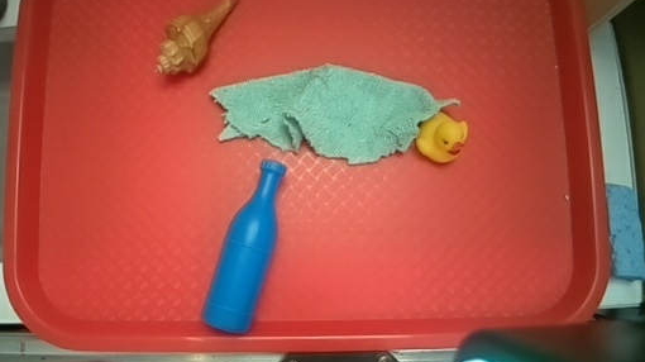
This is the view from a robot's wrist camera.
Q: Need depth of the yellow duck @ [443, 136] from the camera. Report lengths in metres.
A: 0.264
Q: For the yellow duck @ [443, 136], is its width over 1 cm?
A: Yes
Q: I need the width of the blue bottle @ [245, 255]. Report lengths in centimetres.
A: 3.0
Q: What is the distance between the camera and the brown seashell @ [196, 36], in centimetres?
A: 26.7
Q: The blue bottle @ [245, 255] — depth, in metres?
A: 0.254
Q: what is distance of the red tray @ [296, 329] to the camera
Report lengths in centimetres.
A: 26.8
